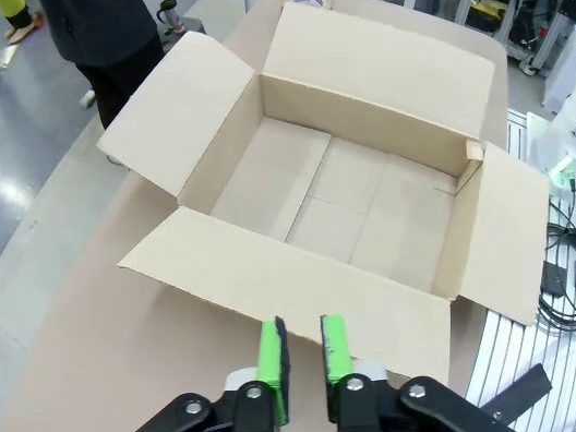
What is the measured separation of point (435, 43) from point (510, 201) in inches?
10.01

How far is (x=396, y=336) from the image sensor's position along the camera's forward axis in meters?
0.356

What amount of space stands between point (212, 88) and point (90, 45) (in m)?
0.615

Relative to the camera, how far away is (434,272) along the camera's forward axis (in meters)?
0.534

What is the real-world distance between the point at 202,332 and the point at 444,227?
15.12 inches

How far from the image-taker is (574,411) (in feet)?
1.798

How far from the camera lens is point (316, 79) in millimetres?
571

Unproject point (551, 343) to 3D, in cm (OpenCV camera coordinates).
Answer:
(51.1, 23.9, 61.4)

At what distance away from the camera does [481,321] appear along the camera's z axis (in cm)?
50.1

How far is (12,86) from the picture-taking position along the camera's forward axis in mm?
2043

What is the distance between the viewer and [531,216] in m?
0.470

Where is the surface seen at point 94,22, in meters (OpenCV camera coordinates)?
(-0.484, -0.495, 0.831)

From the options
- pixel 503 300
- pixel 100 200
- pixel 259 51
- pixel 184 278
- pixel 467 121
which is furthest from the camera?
pixel 100 200

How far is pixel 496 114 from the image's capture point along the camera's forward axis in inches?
26.66

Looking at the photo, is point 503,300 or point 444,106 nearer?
point 503,300

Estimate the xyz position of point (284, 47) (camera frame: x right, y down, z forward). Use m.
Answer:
(-0.005, -0.261, 0.574)

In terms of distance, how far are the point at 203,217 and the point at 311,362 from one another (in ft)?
0.754

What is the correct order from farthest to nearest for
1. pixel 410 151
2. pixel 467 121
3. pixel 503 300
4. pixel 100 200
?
pixel 100 200
pixel 410 151
pixel 467 121
pixel 503 300

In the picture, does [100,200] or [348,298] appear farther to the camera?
[100,200]

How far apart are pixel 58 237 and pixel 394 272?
152.9 centimetres

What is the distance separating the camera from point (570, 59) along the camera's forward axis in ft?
5.049

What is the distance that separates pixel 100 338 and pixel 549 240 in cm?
85.3

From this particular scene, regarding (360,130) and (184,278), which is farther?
(360,130)
